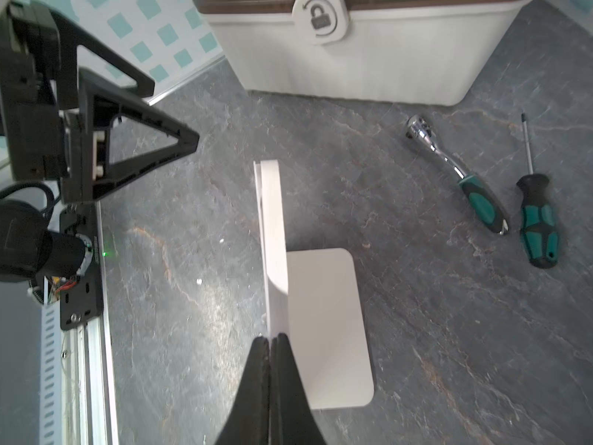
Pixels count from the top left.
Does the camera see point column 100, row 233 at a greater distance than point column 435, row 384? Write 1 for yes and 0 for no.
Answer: 1
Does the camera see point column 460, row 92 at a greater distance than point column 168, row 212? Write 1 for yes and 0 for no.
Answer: 0
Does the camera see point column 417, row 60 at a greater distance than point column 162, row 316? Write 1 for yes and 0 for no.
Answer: 0
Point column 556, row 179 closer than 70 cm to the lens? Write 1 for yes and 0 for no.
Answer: 1
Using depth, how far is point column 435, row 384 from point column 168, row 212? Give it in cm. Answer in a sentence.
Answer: In the real scene, point column 435, row 384 and point column 168, row 212 are separated by 39.1 cm, point to point.
